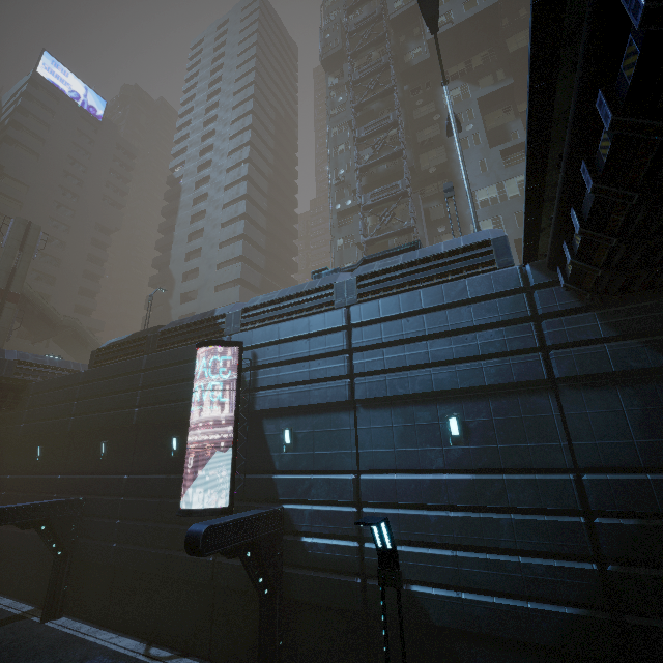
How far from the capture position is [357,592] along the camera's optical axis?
9719 mm

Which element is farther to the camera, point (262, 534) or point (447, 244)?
point (447, 244)

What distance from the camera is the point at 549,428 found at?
8.90 m

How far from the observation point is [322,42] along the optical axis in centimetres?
4091

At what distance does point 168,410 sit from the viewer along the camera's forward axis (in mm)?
15789

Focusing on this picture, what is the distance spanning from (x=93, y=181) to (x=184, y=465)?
205 feet

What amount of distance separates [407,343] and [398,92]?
32001 mm

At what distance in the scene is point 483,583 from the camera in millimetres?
8430

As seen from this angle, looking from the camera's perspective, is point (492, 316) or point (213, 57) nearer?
point (492, 316)

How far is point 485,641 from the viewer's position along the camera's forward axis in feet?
27.1

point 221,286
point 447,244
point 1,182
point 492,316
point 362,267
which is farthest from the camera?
point 1,182

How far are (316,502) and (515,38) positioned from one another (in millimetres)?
40861

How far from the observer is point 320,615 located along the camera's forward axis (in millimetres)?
10203

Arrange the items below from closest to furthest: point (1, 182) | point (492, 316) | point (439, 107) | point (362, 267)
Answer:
point (492, 316)
point (362, 267)
point (439, 107)
point (1, 182)

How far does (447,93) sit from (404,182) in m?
10.3

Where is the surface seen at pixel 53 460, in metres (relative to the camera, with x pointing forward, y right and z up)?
(19.48, -16.35, -7.58)

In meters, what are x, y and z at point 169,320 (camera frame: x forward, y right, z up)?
(41.50, -20.30, 1.36)

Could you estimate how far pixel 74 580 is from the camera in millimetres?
15727

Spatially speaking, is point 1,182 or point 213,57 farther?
point 213,57

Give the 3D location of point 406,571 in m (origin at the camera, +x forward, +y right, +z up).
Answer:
(9.30, 2.11, -6.73)

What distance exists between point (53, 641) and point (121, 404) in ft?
31.2

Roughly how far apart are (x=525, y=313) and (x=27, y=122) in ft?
233

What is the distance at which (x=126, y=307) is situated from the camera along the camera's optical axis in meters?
77.2
